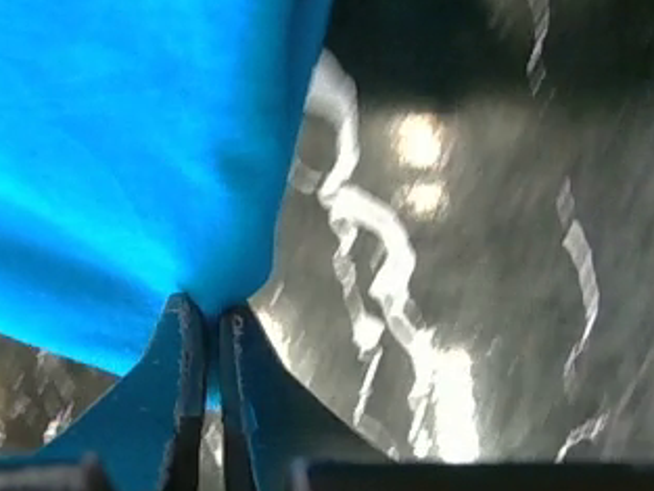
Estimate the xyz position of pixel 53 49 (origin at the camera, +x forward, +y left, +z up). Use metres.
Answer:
(0.177, 0.062, 0.044)

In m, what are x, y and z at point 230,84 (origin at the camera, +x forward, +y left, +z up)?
(0.161, 0.019, 0.032)

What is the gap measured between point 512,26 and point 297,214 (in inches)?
2.90

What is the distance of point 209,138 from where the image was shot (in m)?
0.16

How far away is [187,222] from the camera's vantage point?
0.544 feet

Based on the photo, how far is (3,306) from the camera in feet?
0.61

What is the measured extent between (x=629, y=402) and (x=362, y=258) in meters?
0.07

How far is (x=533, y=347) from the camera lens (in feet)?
0.65

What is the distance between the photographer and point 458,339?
8.18 inches

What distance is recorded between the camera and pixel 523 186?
0.18 metres

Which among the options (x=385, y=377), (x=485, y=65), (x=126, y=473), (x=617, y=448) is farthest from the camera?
(x=385, y=377)

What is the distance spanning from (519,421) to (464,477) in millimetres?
186

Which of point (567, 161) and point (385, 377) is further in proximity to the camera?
point (385, 377)

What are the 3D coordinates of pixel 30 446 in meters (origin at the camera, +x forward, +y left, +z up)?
(0.346, 0.129, -0.087)

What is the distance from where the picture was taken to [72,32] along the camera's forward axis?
6.87 inches

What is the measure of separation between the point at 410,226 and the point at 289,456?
4.85 inches

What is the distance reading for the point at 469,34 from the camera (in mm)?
165

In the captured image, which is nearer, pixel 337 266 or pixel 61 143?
pixel 61 143

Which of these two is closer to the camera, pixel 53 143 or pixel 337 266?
pixel 53 143

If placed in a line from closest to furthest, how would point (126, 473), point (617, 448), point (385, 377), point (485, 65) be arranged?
point (126, 473) < point (485, 65) < point (617, 448) < point (385, 377)

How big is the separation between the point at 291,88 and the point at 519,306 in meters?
0.07

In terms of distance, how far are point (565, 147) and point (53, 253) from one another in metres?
0.11

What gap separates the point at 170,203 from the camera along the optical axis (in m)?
0.17
